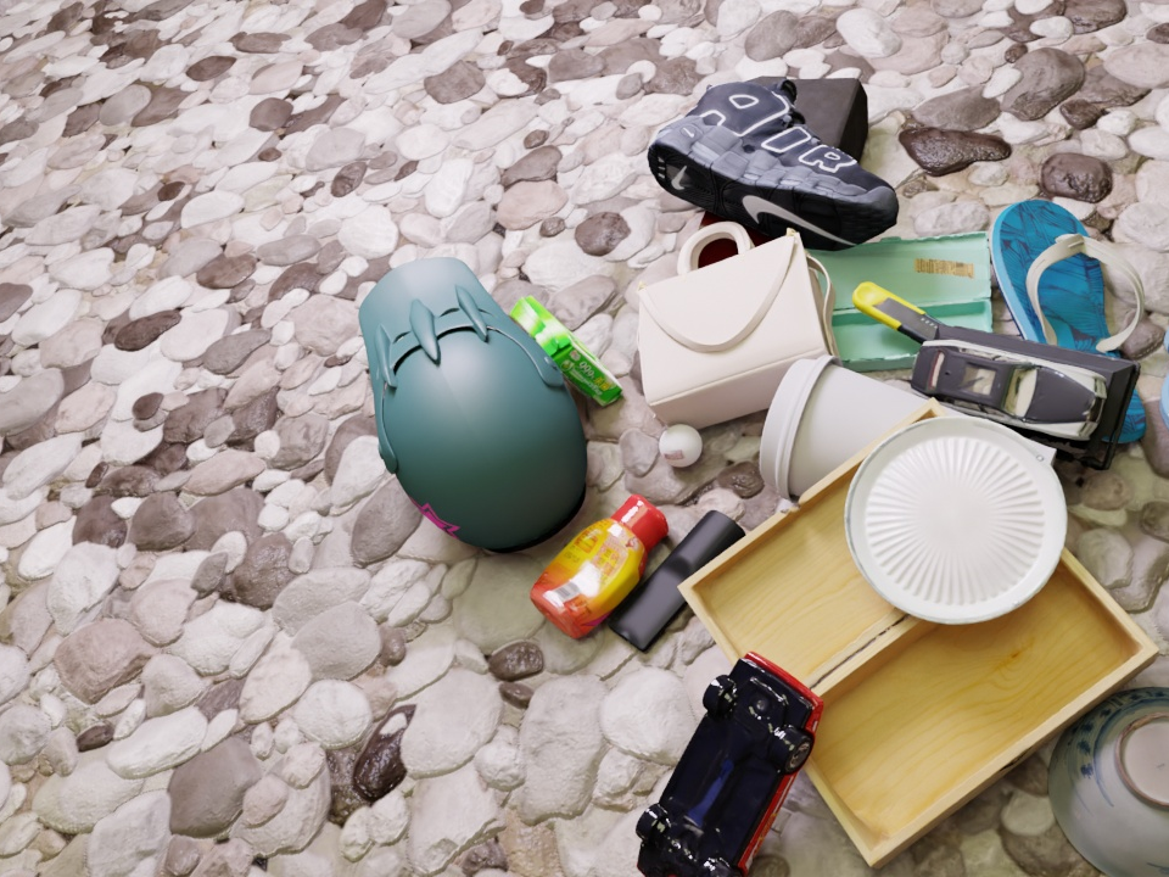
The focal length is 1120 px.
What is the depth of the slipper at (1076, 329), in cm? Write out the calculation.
Opposite edges: (1049, 201), (1122, 444)
Actual size across the line of sight ≈ 22.7 cm
Size in the image = √((1122 - 1049)² + (444 - 201)²) = 254 px
Depth = focal length × actual size / size in the image = 1120 × 22.7 / 254 = 100.1 cm
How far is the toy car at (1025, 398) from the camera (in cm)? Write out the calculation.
Opposite edges: (916, 357), (1125, 418)
Actual size across the line of sight ≈ 18.1 cm
Size in the image = √((1125 - 916)² + (418 - 357)²) = 218 px
Depth = focal length × actual size / size in the image = 1120 × 18.1 / 218 = 93.0 cm
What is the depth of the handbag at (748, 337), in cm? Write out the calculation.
Opposite edges: (726, 221), (725, 422)
Actual size across the line of sight ≈ 19.2 cm
Size in the image = √((726 - 725)² + (422 - 221)²) = 201 px
Depth = focal length × actual size / size in the image = 1120 × 19.2 / 201 = 107.0 cm
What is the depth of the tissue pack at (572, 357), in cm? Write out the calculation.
Opposite edges: (518, 300), (614, 402)
Actual size across the line of sight ≈ 14.0 cm
Size in the image = √((614 - 518)² + (402 - 300)²) = 140 px
Depth = focal length × actual size / size in the image = 1120 × 14.0 / 140 = 112.0 cm
